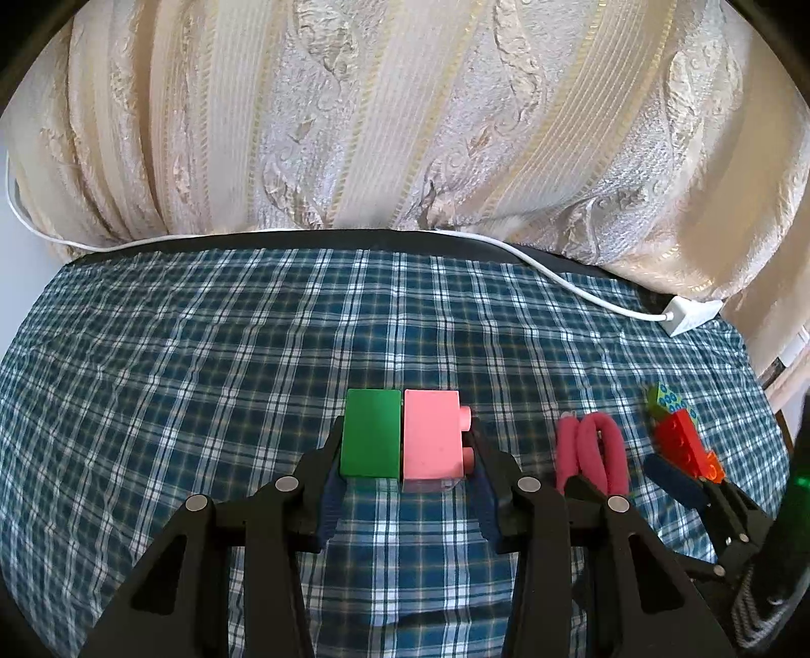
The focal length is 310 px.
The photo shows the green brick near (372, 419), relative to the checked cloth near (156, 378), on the right.
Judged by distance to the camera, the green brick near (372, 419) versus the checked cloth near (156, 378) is closer.
